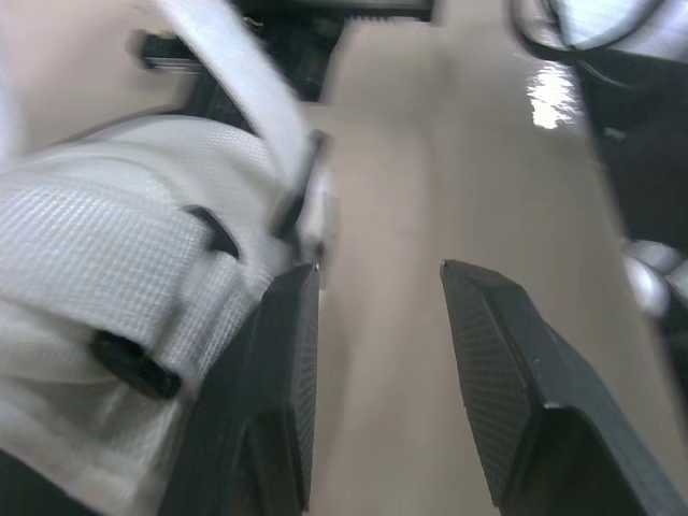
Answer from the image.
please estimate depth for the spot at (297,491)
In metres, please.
0.063 metres, roughly.
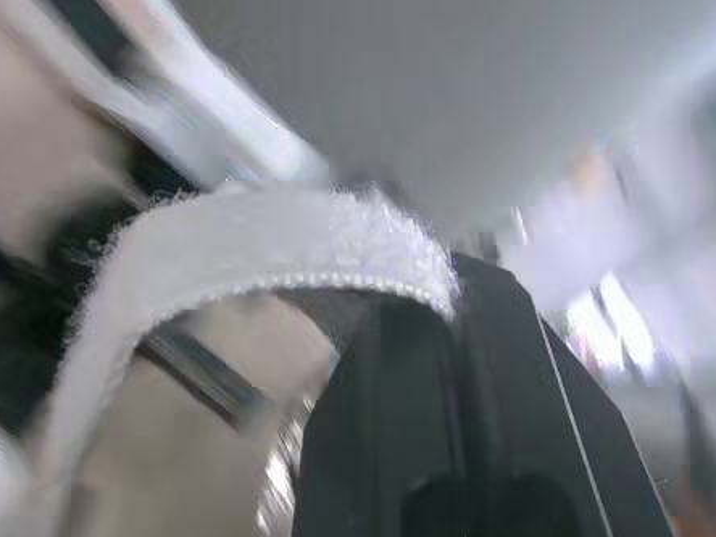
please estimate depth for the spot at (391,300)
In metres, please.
0.070 metres, roughly.
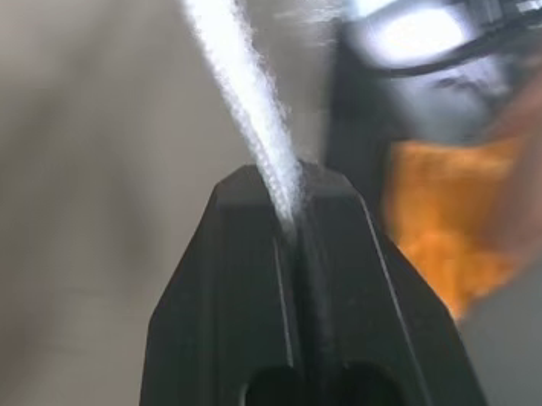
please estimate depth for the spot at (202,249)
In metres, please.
0.070 metres, roughly.
